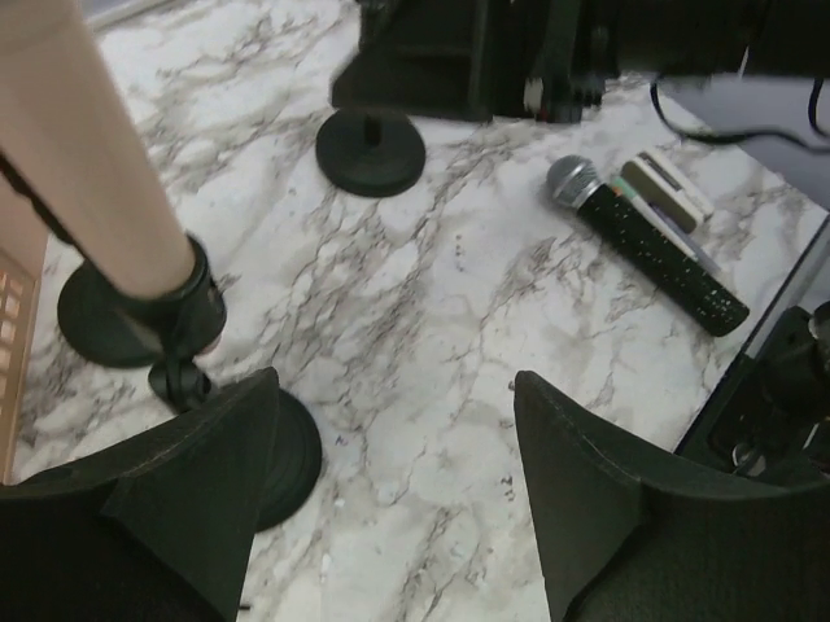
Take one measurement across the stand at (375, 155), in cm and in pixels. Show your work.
Actual span: about 10.7 cm
Edges: (317, 149), (424, 160)
Span in pixels = sqrt((424 - 317)^2 + (160 - 149)^2) = 108 px
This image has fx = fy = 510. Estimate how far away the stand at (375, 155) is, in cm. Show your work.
Depth = focal length * actual span / span in pixels = 510 * 10.7 / 108 = 50.5 cm
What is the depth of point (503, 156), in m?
0.553
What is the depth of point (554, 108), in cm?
19.1
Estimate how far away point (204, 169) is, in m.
0.486
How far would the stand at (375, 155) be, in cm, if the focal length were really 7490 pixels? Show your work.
Depth = focal length * actual span / span in pixels = 7490 * 10.7 / 108 = 742.1 cm
